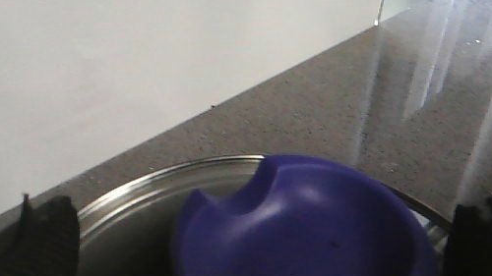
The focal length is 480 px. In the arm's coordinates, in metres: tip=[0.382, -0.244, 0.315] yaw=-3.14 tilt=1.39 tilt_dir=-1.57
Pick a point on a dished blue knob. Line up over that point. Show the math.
Dished blue knob: at (326, 236)
Spot straight below the gripper: (265, 241)
Error right in the image ≈ 0.015 m
Error up in the image ≈ 0.002 m
Image right, in the arm's axes = (cos(yaw), sin(yaw)) = (cos(-3.14), sin(-3.14)) = (-1.000, -0.002)
Image up, in the arm's axes = (-sin(yaw), cos(yaw)) = (0.002, -1.000)
Move = error right · image right + error up · image up = 0.015 · (-1.000, -0.002) + 0.002 · (0.002, -1.000) = (-0.015, -0.002) m
New position = tip + move = (0.382, -0.244) + (-0.015, -0.002) = (0.367, -0.246) m
Length of the move = √((-0.015)² + (-0.002)²) = 0.015 m
Already lined up (within 0.02 m)? 0.015 < 0.02, so yes
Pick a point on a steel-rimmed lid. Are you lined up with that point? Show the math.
Steel-rimmed lid: at (140, 206)
Spot straight below the gripper: (265, 241)
Error right in the image ≈ -0.046 m
Error up in the image ≈ 0.057 m
Image right, in the arm's axes = (cos(yaw), sin(yaw)) = (cos(-3.14), sin(-3.14)) = (-1.000, -0.002)
Image up, in the arm's axes = (-sin(yaw), cos(yaw)) = (0.002, -1.000)
Move = error right · image right + error up · image up = -0.046 · (-1.000, -0.002) + 0.057 · (0.002, -1.000) = (0.046, -0.057) m
New position = tip + move = (0.382, -0.244) + (0.046, -0.057) = (0.428, -0.301) m
Length of the move = √(0.046² + (-0.057)²) = 0.073 m
Lined up (within 0.02 m)? 0.073 ≥ 0.02, so no
